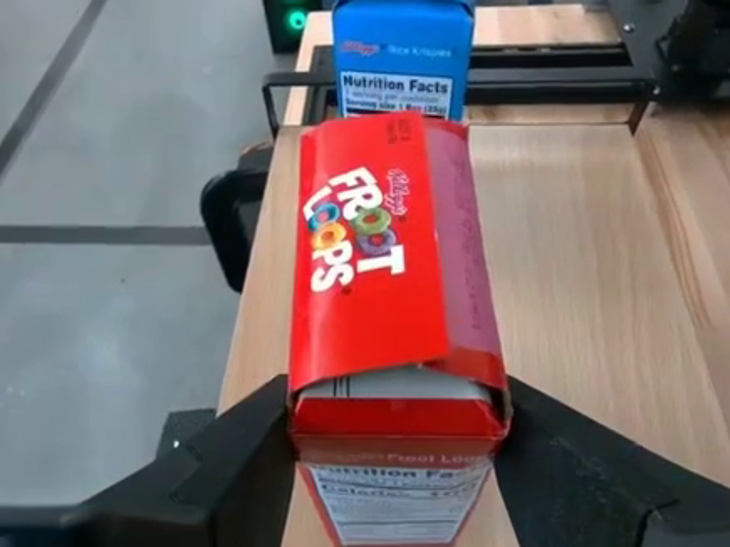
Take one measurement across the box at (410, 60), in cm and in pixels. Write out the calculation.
Actual size ≈ 4.1 cm
Edges: (334, 60), (469, 60)
Size in the image = 469 − 334 = 135 px
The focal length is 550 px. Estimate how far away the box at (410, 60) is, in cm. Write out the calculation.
Distance = focal length × actual size ÷ size in the image = 550 × 4.1 ÷ 135 = 16.7 cm
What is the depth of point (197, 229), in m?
1.643
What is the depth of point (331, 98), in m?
0.553
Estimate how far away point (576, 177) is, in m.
0.277
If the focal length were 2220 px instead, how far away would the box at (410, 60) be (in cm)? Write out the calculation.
Distance = focal length × actual size ÷ size in the image = 2220 × 4.1 ÷ 135 = 67.4 cm
